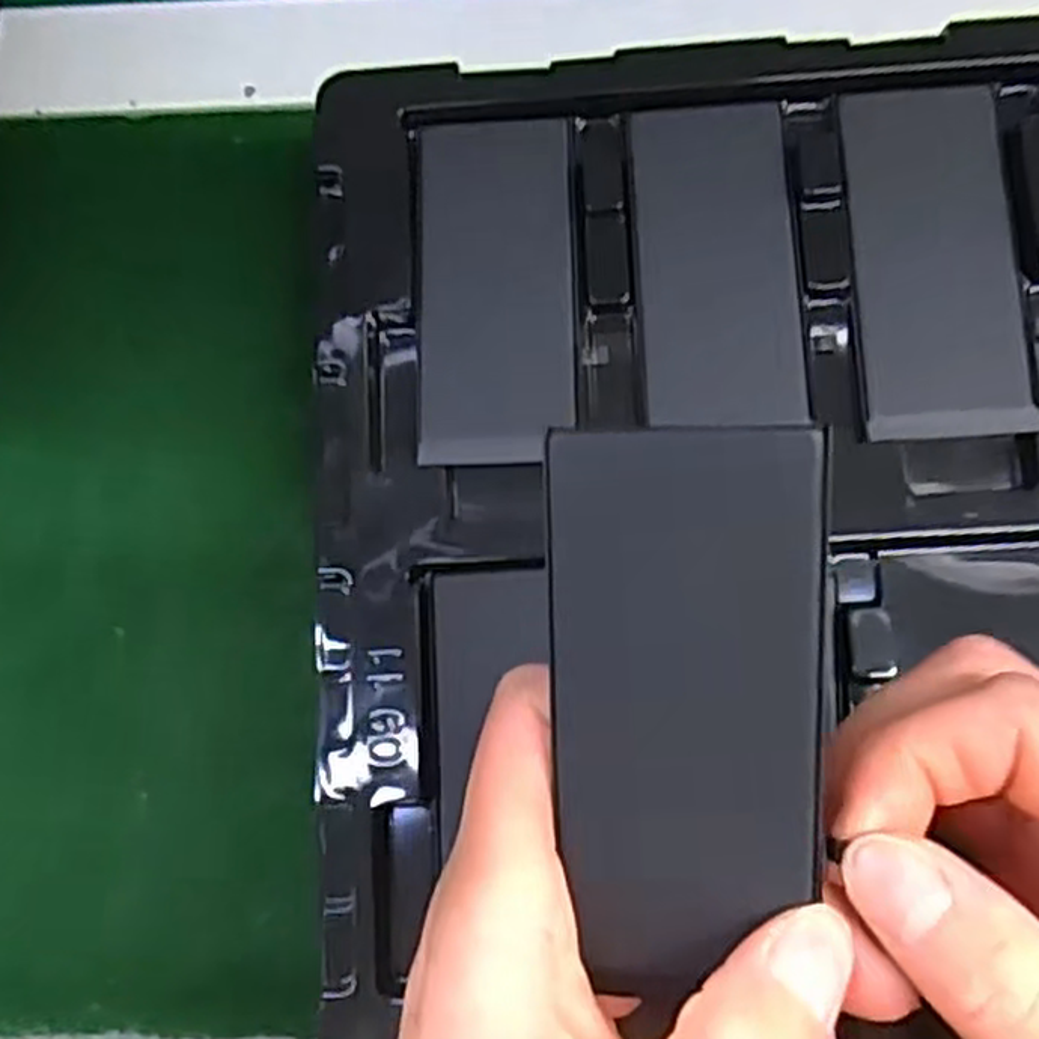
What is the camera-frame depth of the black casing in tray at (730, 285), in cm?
28.7
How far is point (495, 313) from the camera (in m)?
0.288
